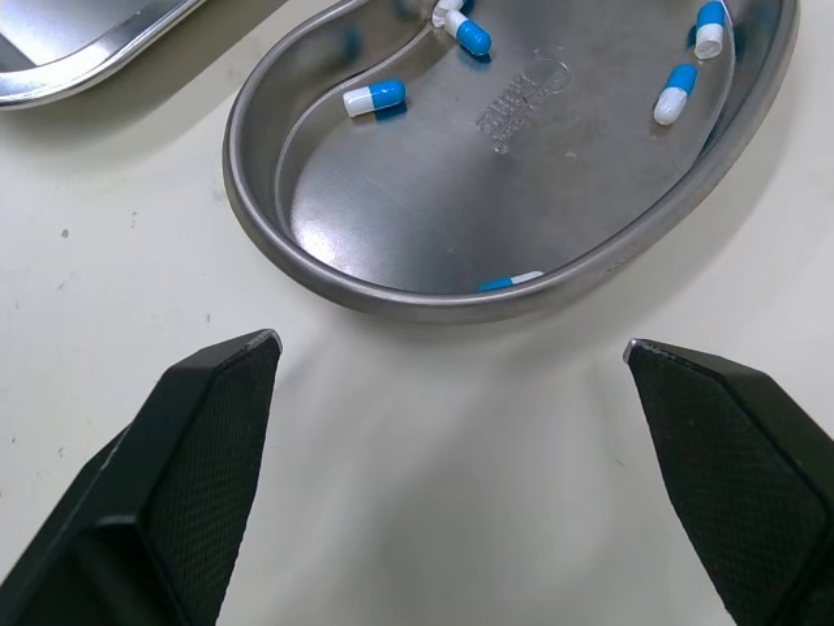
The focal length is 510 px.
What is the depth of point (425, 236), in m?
0.143
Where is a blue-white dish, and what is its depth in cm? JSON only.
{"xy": [430, 194], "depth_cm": 14.9}
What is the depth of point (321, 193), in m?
0.149
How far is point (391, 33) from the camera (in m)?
0.161
